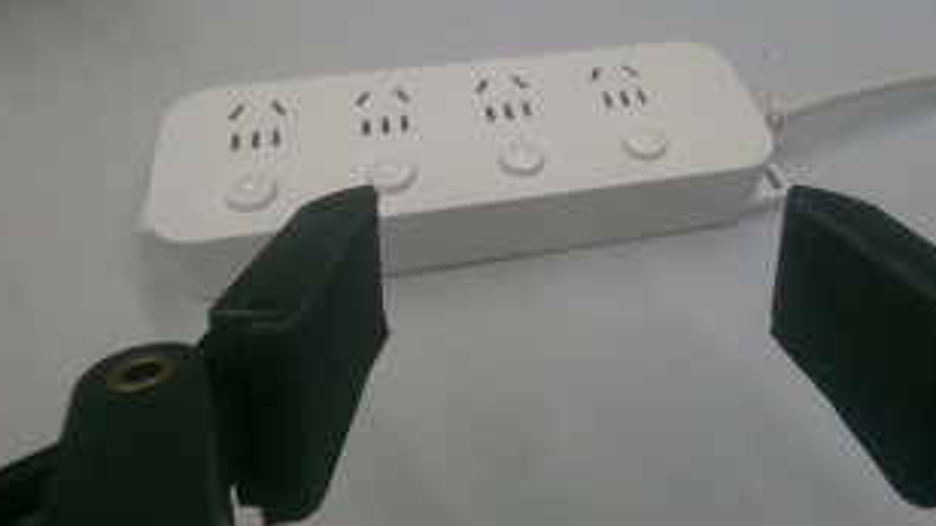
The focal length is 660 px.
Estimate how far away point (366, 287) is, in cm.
9.2
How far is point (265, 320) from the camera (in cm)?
6.9
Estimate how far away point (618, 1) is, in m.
0.321
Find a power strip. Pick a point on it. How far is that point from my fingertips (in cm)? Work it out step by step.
Where the fingertips would meet: pixel (558, 239), depth ~ 11.2 cm
Power strip: pixel (554, 150), depth ~ 21.5 cm
Ahead = object depth - fingertip depth = 21.5 - 11.2 = 10.3 cm
Right of the fingertips ~ 0.7 cm
Down from the fingertips ~ -2.1 cm
Total distance = sqrt(ahead**2 + right**2 + down**2) = sqrt(10.3**2 + 0.7**2 + (-2.1)**2) = 10.5 cm
